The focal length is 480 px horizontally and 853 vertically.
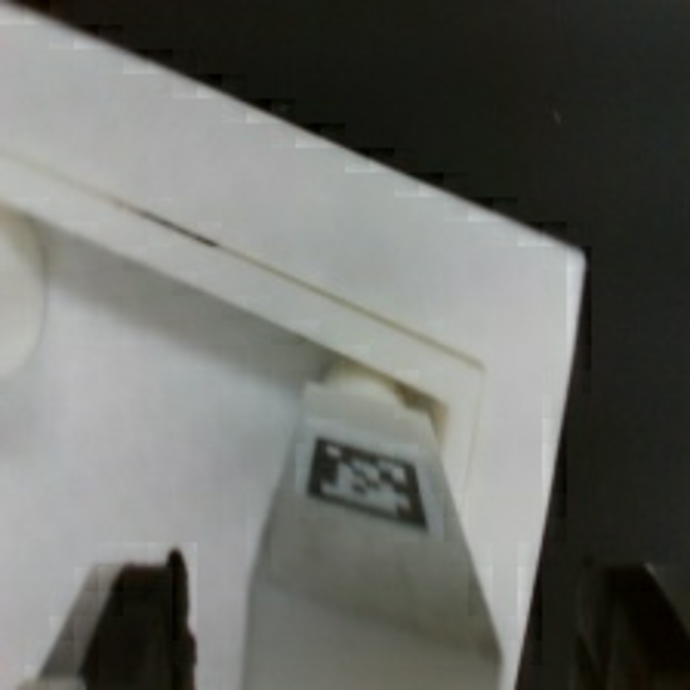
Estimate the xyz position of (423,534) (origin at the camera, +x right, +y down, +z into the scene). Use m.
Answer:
(0.011, 0.016, 0.069)

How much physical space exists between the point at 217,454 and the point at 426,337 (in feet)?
0.232

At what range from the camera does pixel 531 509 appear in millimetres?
122

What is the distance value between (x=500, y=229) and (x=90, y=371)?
12.2 centimetres

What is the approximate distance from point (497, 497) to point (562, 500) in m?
0.041

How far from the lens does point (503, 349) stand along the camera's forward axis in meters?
0.120

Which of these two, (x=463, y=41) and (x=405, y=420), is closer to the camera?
(x=405, y=420)

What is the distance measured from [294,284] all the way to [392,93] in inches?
1.90

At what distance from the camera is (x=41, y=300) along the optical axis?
0.148 metres

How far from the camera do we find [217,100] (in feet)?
0.383

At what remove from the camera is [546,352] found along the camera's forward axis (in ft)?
0.392

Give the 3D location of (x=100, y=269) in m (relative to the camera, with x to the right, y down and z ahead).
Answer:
(-0.075, -0.012, 0.147)

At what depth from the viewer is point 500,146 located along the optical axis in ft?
0.471

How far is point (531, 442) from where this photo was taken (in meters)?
0.121

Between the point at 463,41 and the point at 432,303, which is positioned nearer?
the point at 432,303

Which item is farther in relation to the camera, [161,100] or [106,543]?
[106,543]

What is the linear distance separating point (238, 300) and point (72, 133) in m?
0.046

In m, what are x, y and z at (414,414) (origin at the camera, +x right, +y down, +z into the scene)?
(0.016, 0.011, 0.122)

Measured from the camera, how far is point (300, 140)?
0.117 meters

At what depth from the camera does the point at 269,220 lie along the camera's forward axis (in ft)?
0.390

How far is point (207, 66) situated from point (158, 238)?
1.56 inches
